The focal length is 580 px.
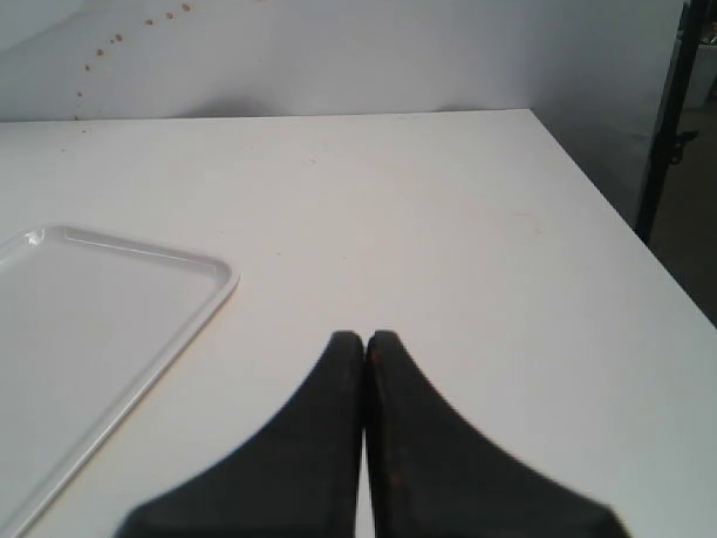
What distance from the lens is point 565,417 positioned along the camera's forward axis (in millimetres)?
338

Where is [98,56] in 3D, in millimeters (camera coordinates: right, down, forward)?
(-300, -245, 660)

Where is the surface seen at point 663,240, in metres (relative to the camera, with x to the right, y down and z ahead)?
(1.013, -0.095, 1.940)

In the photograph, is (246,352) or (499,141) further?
(499,141)

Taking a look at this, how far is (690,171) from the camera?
2.372m

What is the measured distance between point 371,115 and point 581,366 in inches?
17.78

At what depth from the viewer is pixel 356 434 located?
0.088 m

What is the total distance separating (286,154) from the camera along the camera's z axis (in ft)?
2.056

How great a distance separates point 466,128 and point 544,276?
0.980 ft

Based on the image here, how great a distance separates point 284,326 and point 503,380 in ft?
0.485

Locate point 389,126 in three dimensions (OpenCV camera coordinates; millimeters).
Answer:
(38, -174, 694)

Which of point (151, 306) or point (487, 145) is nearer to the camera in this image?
point (151, 306)

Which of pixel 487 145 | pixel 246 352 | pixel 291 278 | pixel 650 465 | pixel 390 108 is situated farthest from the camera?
pixel 390 108

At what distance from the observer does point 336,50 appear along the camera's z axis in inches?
26.85

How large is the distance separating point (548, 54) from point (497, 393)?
49.5 centimetres

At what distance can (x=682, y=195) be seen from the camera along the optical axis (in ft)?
7.221

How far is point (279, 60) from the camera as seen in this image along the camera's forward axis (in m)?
0.688

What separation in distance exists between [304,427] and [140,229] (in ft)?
1.511

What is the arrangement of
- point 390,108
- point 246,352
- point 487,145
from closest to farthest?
1. point 246,352
2. point 487,145
3. point 390,108

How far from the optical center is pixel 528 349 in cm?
38.2

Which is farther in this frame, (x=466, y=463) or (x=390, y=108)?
(x=390, y=108)

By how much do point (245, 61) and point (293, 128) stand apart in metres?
0.099

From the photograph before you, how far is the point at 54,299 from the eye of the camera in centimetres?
41.6
